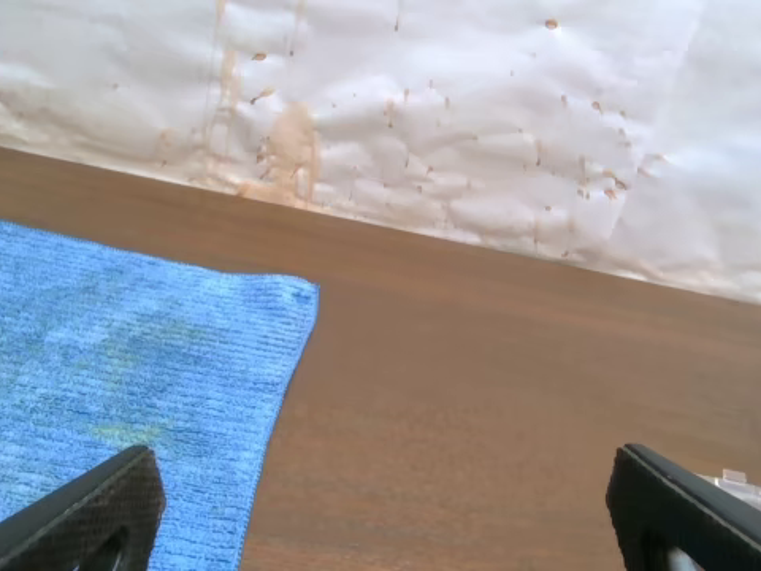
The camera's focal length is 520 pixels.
- remaining end effector advance to the blue cloth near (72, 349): 20.5 centimeters
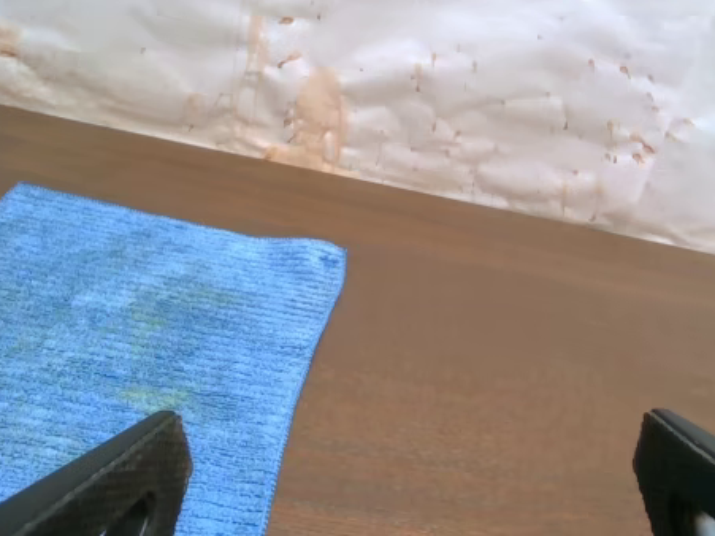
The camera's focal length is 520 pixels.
- remaining end effector advance to the blue cloth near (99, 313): 20.6 centimeters
